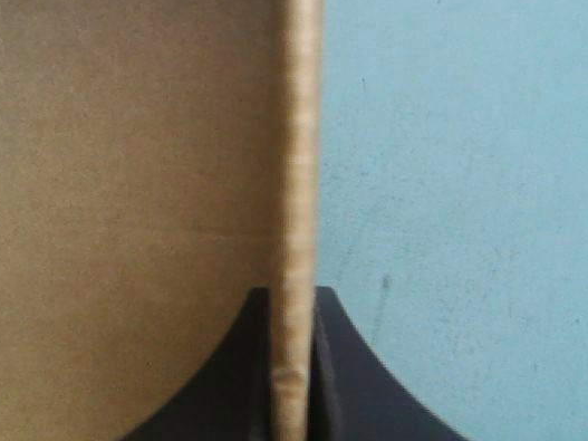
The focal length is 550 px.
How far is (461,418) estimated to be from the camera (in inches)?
14.54

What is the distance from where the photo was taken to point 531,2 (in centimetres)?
41.5

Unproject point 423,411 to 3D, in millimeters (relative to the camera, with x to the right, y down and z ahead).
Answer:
(18, 26, 78)

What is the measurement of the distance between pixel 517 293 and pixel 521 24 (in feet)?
0.656

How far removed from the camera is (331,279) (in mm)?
375

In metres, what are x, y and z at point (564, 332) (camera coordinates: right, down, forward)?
(0.181, 0.074, 0.382)

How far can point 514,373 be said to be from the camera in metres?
0.376

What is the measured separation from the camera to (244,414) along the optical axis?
2.94 inches

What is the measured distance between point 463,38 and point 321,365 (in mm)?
375

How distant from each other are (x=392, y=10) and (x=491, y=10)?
7.6 cm

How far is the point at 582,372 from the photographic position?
379 millimetres

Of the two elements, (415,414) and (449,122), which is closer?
(415,414)

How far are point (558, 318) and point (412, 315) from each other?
10.0cm

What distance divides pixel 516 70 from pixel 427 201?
0.399 feet

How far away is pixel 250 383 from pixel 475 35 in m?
0.390

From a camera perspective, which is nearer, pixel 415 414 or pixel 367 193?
pixel 415 414

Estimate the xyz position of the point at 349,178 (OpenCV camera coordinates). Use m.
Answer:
(0.039, -0.030, 0.385)

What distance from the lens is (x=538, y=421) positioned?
373 millimetres

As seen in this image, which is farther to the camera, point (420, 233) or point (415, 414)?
point (420, 233)

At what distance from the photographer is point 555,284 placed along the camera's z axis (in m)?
0.386

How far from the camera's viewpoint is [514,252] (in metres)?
0.387
